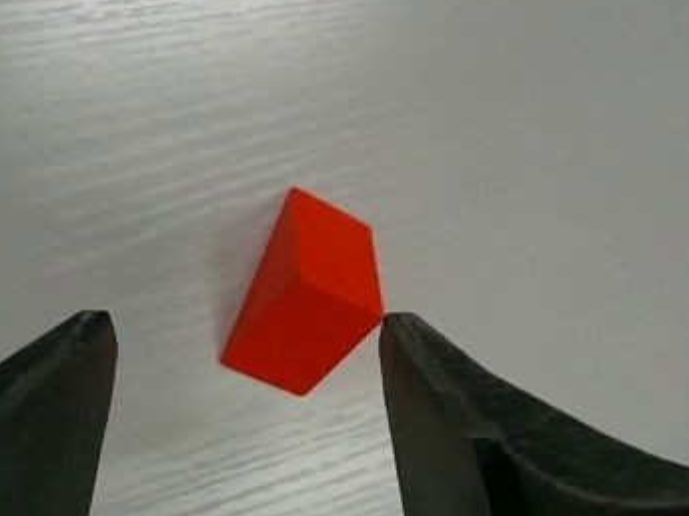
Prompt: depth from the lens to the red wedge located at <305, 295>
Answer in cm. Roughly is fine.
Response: 18

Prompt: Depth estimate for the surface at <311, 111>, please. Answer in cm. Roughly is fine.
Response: 20

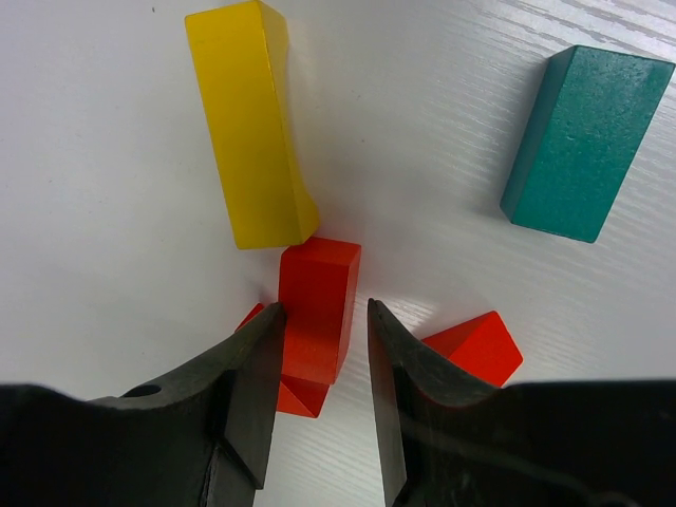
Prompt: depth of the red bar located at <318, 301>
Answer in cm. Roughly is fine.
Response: 14

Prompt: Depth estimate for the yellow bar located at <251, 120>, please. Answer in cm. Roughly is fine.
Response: 13

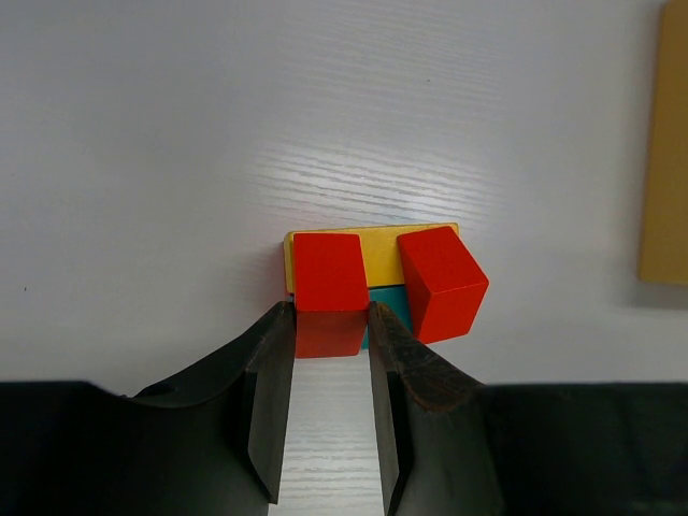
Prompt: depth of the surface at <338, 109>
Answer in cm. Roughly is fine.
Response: 22

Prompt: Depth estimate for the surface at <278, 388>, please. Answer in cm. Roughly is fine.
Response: 11

